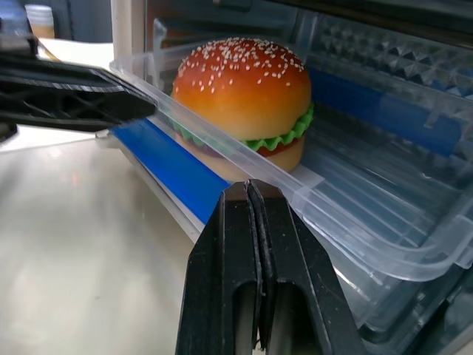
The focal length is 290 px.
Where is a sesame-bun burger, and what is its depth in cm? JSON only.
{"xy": [247, 85], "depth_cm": 16.3}
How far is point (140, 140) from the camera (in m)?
0.179
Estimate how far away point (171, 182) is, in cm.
15.3
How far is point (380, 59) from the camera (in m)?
0.281
